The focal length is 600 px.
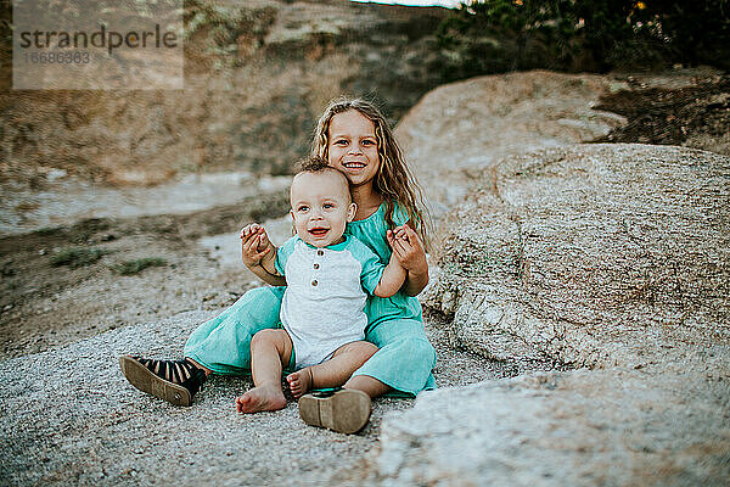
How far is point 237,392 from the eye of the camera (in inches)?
81.9

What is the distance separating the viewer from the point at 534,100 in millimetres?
4395

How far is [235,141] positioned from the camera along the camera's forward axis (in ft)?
17.6

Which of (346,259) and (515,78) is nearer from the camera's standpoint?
(346,259)

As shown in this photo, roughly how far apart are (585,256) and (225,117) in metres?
3.85

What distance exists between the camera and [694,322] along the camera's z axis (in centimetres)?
209

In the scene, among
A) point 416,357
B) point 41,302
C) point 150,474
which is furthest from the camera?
point 41,302

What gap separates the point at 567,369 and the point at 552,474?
0.94 meters

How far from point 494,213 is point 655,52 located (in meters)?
2.49

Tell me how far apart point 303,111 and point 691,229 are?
3748 mm

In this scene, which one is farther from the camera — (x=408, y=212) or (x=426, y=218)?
(x=426, y=218)

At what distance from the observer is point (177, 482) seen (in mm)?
1540

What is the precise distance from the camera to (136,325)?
281 cm

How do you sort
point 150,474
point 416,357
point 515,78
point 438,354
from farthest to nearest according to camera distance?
point 515,78 > point 438,354 > point 416,357 > point 150,474

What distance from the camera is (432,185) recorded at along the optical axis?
3.96m

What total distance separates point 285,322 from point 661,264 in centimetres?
140

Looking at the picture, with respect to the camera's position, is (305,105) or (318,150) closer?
(318,150)

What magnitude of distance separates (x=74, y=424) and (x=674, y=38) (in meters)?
4.50

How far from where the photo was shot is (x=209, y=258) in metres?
3.93

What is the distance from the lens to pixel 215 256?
397 centimetres

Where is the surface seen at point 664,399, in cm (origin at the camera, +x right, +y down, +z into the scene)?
(77, 40, 153)

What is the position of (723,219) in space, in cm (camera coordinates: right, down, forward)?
(139, -9, 232)

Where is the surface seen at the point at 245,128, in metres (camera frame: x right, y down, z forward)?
(-1.08, -1.03, 5.35)
